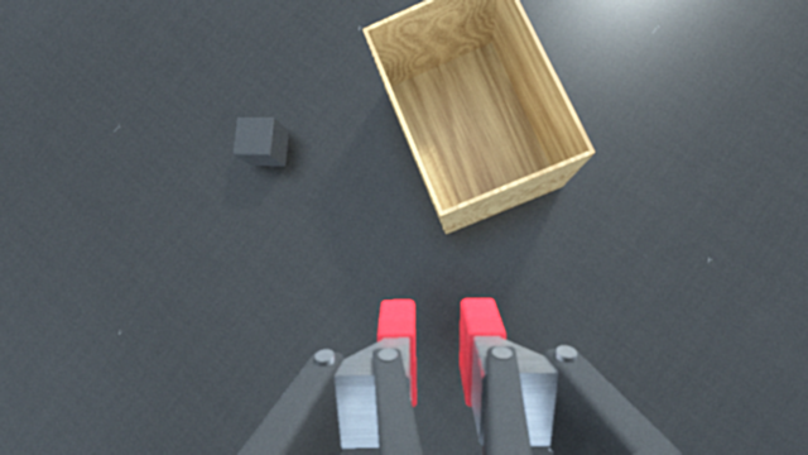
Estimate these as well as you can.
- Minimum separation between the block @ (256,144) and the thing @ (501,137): 0.069 m
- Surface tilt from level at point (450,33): 90°
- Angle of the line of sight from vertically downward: 11°
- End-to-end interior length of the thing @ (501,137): 0.099 m
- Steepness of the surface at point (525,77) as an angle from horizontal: 90°
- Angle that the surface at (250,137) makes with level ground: 0°
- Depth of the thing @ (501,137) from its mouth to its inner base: 0.062 m
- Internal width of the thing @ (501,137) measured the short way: 0.070 m
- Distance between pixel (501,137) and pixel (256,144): 0.147 m
